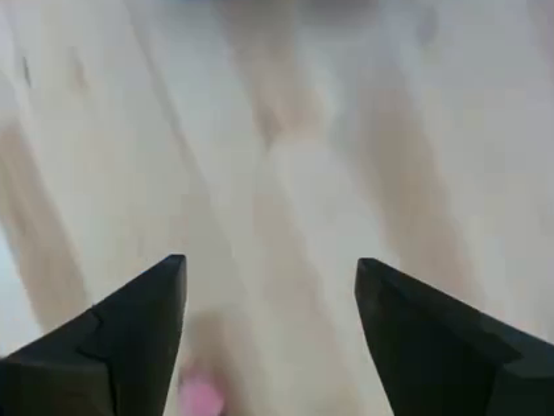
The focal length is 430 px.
fingertip distance (the pink bottle located at x=199, y=399) ... 188 mm
